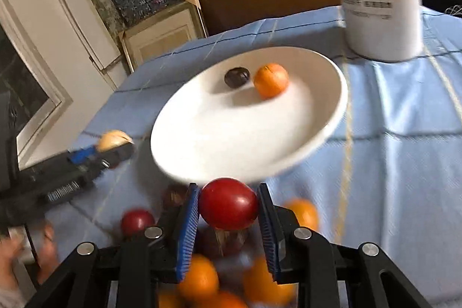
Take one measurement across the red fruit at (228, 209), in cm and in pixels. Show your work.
True span ≈ 2.8 cm
Endpoints: (227, 231), (230, 178)
Apparent span = √((230 - 227)² + (231 - 178)²) = 53 px
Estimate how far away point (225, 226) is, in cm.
11.2
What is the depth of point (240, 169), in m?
0.24
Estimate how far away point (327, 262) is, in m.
0.06
